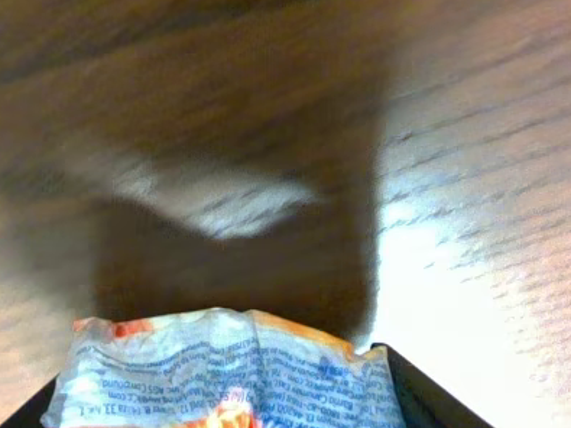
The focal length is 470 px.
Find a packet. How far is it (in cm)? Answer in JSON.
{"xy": [216, 394], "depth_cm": 7.2}
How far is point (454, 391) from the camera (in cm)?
11.0
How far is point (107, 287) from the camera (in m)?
0.092
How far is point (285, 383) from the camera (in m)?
0.075
